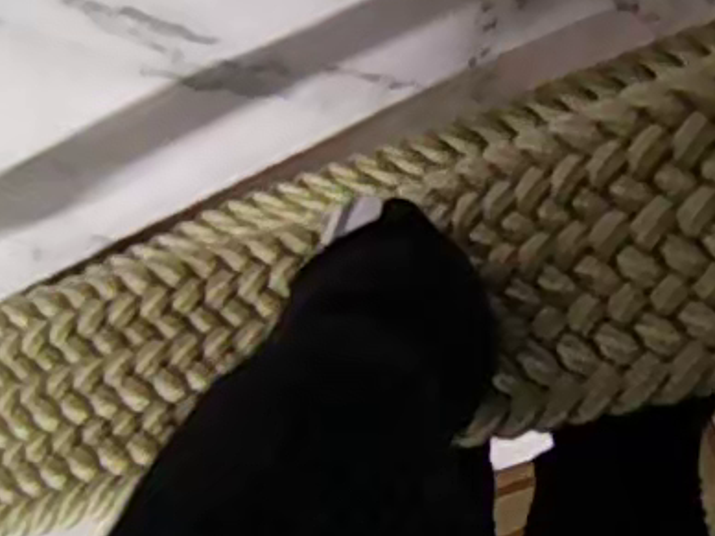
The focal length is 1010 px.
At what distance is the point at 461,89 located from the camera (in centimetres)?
16.4

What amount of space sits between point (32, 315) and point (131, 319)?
0.017 m

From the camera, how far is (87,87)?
0.489 feet

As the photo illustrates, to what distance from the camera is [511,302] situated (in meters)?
0.119

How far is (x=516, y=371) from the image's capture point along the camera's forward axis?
0.119 meters

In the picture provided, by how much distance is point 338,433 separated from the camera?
0.263 feet

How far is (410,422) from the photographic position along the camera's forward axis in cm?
8.4

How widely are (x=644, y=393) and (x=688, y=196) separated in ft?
0.078

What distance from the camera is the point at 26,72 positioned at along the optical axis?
145mm

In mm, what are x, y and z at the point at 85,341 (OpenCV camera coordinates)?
(-38, 11, 160)

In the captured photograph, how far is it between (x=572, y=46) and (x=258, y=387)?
96 millimetres

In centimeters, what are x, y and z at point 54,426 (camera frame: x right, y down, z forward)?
(-4.3, 2.4, 16.2)

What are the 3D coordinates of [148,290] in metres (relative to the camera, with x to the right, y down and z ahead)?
(-0.028, 0.004, 0.156)

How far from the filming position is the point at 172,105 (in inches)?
6.11

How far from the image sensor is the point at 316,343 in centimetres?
8.9
